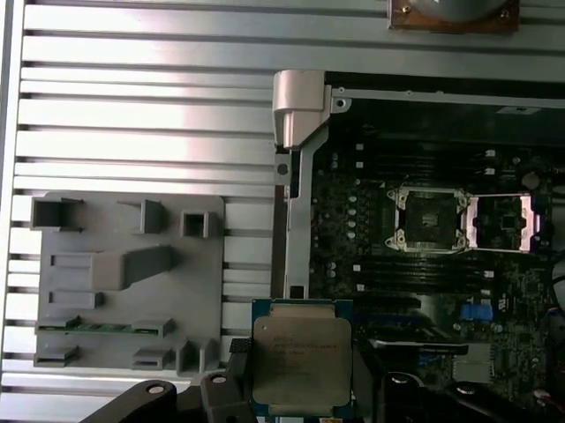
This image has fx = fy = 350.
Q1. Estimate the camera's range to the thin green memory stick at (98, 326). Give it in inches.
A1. 15.8 in.

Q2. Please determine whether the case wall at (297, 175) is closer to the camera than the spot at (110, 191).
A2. Yes.

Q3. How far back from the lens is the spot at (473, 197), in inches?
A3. 15.3 in.

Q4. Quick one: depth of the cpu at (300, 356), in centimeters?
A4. 15.0 cm.

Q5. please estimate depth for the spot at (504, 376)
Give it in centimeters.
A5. 39.7 cm.

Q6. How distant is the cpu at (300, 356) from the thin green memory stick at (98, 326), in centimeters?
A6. 34.2 cm.

